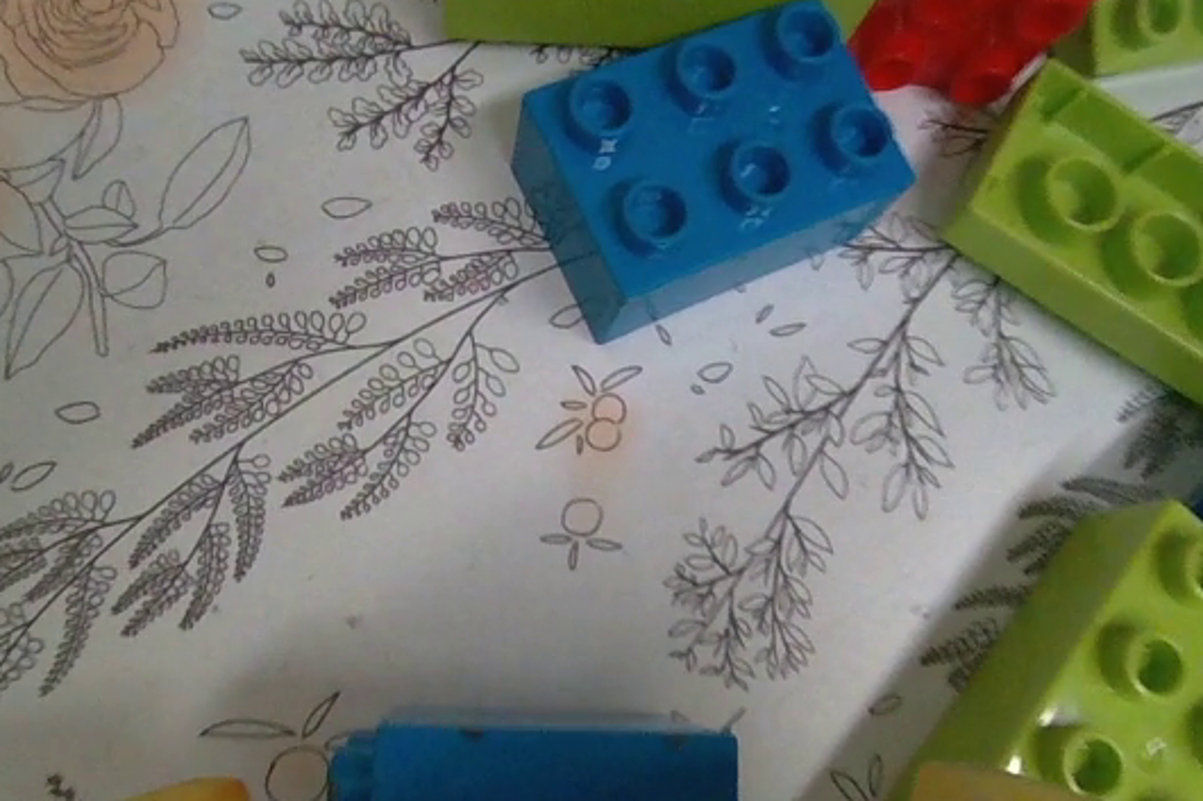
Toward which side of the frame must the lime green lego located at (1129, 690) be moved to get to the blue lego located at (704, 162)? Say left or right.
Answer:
Left
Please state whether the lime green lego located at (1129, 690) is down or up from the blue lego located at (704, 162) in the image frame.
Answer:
Down
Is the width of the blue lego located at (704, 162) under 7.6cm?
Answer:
Yes
